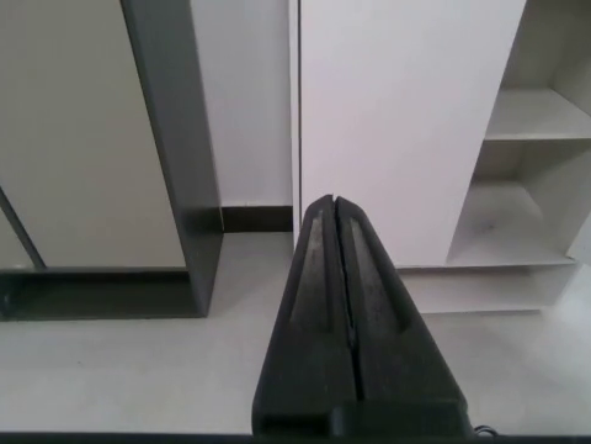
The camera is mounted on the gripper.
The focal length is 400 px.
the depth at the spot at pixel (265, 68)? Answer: 82.0cm
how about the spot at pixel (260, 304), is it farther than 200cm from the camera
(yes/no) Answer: No
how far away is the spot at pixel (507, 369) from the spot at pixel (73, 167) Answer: 83.4cm
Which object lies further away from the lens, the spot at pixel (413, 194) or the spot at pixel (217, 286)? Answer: The spot at pixel (217, 286)
